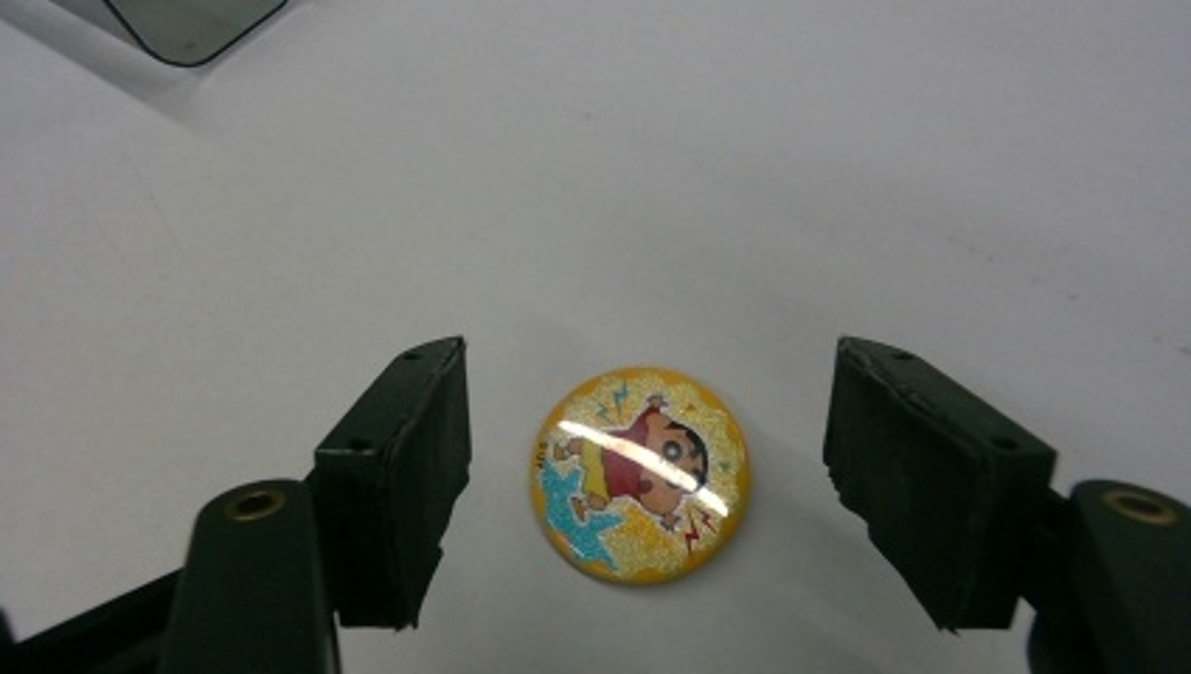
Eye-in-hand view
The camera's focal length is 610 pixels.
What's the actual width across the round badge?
Approx. 0.044 meters
